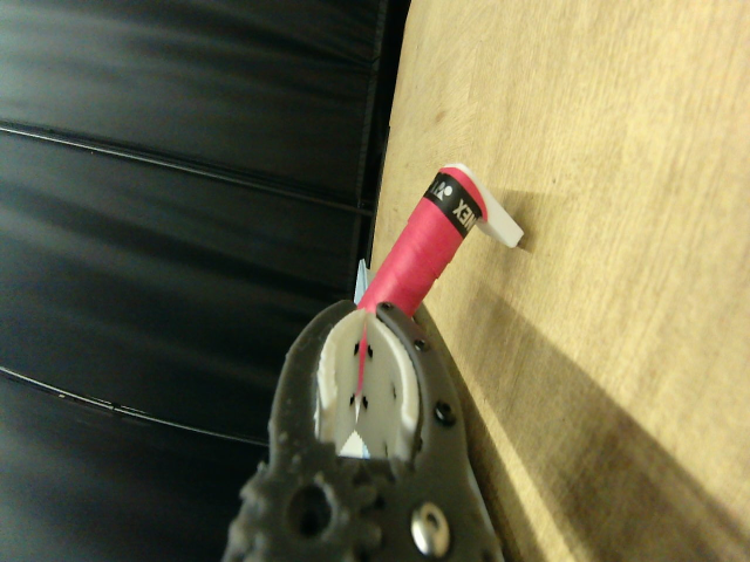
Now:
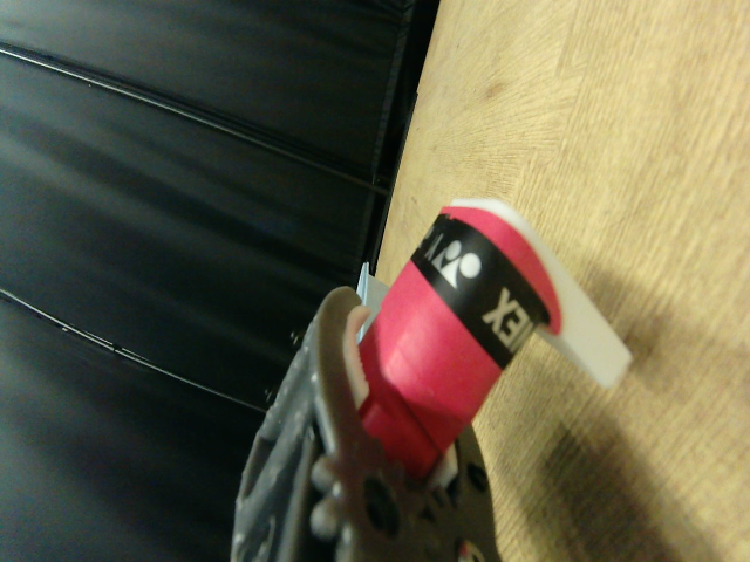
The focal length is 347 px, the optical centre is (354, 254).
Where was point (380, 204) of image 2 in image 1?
[366, 225]
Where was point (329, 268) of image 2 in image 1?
[324, 291]
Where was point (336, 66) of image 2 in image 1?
[318, 109]
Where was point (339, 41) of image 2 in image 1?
[318, 89]
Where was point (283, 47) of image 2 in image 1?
[270, 97]
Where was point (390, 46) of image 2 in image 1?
[363, 90]
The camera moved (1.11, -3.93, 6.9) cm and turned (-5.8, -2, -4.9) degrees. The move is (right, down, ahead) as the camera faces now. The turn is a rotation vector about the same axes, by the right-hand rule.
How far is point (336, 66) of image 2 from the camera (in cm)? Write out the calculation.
Match in image 1: (318, 109)
Lens distortion: small
With the camera's turn undone = (318, 109) rotated by (5.8, 2, 4.9) degrees = (343, 64)
Shift in x = 343 - 336 = 7 px, too small to triangulate
Estimated depth: about 68.4 cm
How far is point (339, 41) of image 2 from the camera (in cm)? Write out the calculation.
Match in image 1: (318, 89)
Lens distortion: small
With the camera's turn undone = (318, 89) rotated by (5.8, 2, 4.9) degrees = (345, 42)
Shift in x = 345 - 339 = 6 px, too small to triangulate
Estimated depth: about 68.4 cm
